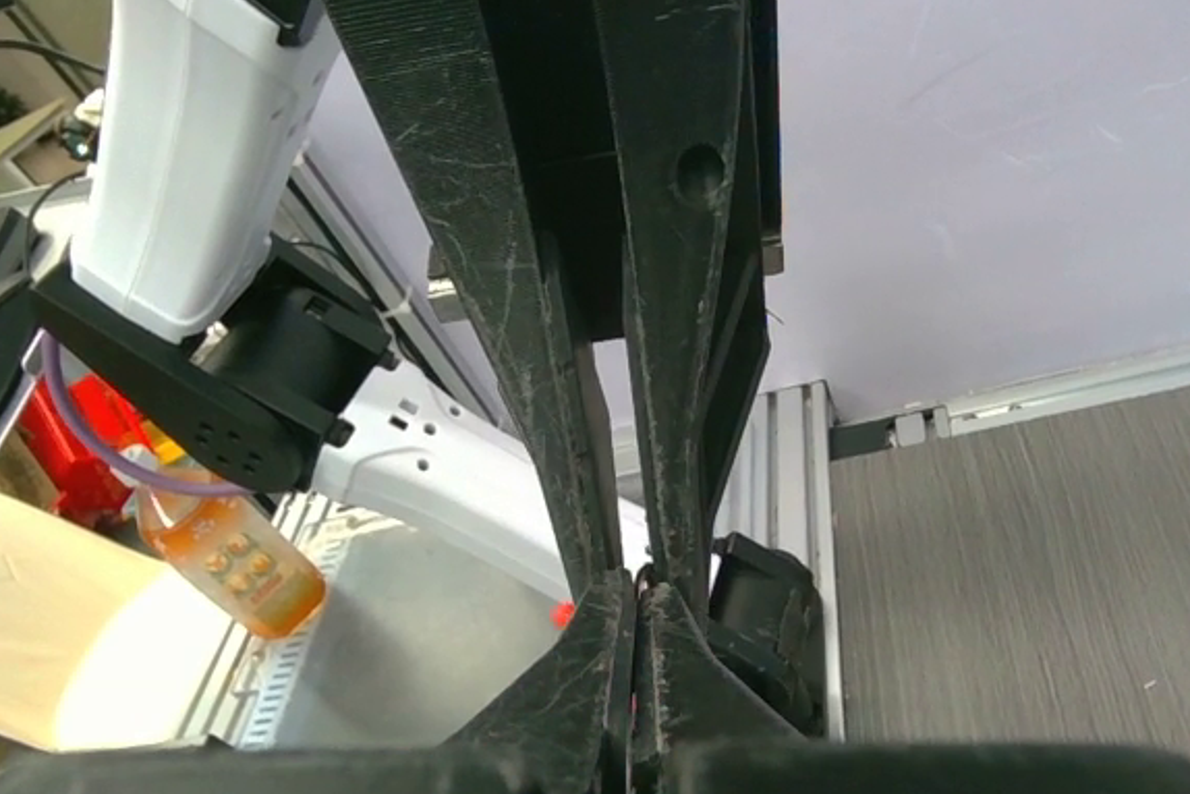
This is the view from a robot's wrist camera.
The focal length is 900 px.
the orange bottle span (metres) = 0.163
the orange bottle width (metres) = 0.075
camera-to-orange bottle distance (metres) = 0.716
